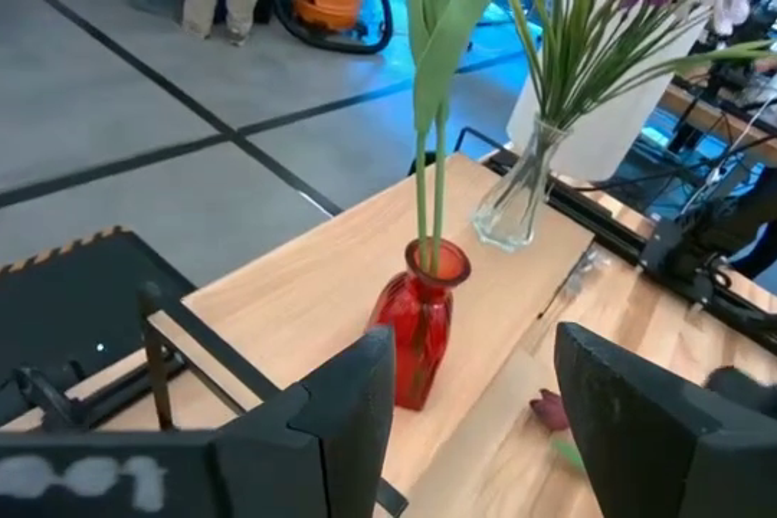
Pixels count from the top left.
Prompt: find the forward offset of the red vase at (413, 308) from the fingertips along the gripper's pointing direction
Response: 14.6cm

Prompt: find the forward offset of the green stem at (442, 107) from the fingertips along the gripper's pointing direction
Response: 14.5cm

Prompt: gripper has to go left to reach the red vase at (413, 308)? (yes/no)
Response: yes

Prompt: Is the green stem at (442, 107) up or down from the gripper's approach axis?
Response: up

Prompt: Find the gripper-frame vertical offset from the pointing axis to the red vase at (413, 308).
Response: down by 6.0cm

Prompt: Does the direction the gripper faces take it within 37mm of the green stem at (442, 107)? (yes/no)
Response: no

